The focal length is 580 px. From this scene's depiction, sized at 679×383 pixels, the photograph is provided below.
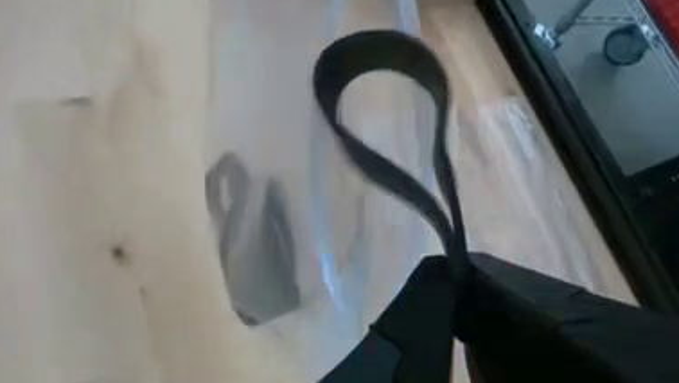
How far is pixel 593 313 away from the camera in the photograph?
0.216 feet

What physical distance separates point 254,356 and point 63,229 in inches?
4.59

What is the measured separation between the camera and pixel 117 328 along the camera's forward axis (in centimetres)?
29.6

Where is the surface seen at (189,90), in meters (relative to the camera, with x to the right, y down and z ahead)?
(-0.092, -0.063, 0.371)

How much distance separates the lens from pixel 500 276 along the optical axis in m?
0.087

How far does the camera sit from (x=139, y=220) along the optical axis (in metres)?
0.324

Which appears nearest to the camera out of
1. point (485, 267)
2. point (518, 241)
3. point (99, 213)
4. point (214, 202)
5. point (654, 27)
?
point (485, 267)

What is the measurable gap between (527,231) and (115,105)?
0.277m

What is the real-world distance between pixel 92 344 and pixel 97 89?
148 millimetres

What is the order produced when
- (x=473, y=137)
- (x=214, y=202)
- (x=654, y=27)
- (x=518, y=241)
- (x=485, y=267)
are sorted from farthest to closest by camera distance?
(x=654, y=27), (x=473, y=137), (x=518, y=241), (x=214, y=202), (x=485, y=267)

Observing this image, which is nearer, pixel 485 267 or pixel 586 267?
pixel 485 267

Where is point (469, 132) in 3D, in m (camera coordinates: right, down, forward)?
(0.098, -0.044, 0.428)

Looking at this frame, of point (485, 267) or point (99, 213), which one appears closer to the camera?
point (485, 267)

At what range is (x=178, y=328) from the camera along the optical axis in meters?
0.304

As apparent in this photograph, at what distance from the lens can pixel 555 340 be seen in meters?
0.061

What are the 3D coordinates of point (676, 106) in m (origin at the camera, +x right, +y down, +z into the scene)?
(1.062, -0.266, 1.732)

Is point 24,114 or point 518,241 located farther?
point 518,241

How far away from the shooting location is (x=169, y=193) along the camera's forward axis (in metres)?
0.336

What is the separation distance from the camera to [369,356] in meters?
0.068

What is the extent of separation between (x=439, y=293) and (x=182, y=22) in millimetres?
354

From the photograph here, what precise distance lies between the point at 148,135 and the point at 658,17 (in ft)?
4.079

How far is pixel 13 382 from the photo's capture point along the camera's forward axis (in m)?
0.273

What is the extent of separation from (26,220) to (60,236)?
0.059 ft
